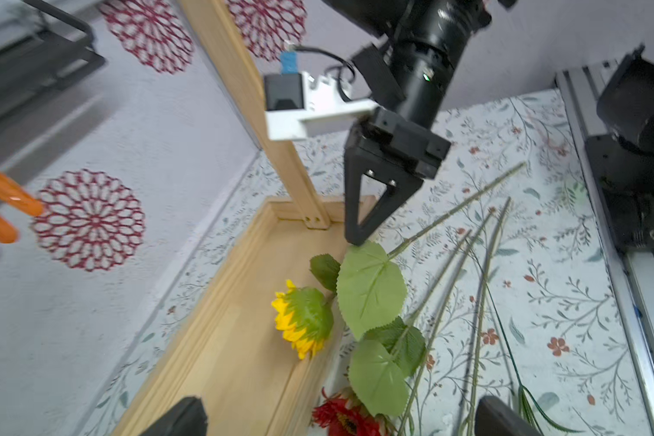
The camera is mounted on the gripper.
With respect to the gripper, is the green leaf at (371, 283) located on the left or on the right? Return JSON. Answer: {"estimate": "right"}
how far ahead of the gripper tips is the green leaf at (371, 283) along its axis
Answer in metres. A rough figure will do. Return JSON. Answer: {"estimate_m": 0.15}
